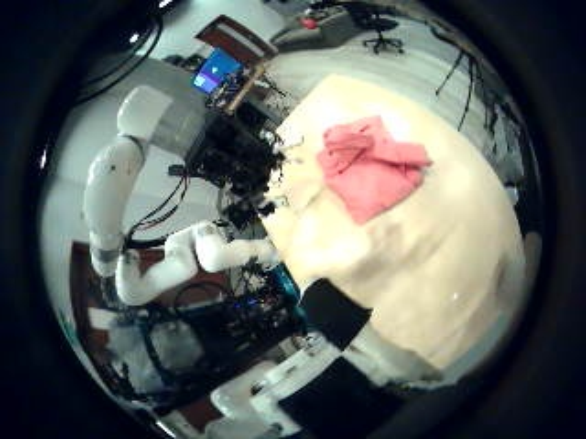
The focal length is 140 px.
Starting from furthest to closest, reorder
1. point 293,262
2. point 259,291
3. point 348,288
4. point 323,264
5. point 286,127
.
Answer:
point 259,291 > point 286,127 > point 293,262 > point 323,264 > point 348,288

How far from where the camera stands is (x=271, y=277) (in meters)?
0.597

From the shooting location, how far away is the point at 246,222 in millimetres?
299

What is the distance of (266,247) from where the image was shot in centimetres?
52.7

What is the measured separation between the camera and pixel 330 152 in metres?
0.352

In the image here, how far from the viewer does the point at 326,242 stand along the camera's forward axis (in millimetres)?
422

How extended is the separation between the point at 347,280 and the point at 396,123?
52.1cm

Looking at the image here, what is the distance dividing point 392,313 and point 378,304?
2.14 inches

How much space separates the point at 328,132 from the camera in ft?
1.001

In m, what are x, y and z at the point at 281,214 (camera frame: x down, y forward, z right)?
(-0.003, 0.544, -0.029)

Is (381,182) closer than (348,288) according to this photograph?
Yes

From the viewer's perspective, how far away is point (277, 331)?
1.641ft

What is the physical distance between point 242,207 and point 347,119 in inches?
18.65

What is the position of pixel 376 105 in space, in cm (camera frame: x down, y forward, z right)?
(-39.4, 34.8, 31.3)

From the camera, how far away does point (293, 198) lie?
516 mm

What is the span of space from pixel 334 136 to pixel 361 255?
32.2cm

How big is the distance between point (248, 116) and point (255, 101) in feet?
2.890

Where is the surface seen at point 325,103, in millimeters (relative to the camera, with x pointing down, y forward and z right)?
(-482, 475, 157)

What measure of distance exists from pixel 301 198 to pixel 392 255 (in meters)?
0.345

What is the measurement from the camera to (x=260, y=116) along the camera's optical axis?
1.792m

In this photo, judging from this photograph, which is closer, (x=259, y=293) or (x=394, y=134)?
(x=394, y=134)

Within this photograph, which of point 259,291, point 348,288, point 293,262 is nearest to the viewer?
point 348,288

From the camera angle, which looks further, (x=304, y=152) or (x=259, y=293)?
(x=259, y=293)
